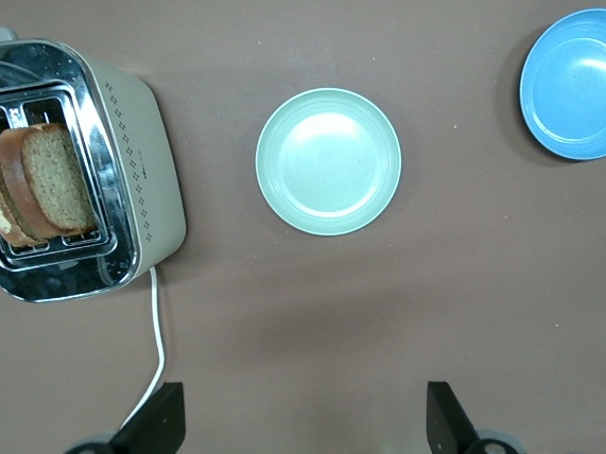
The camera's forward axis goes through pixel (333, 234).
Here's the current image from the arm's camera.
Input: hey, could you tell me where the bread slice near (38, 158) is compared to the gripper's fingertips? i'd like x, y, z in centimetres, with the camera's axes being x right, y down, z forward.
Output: [-25.6, -13.1, 20.4]
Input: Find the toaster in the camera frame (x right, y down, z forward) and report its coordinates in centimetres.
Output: [-26.8, -14.2, 37.8]
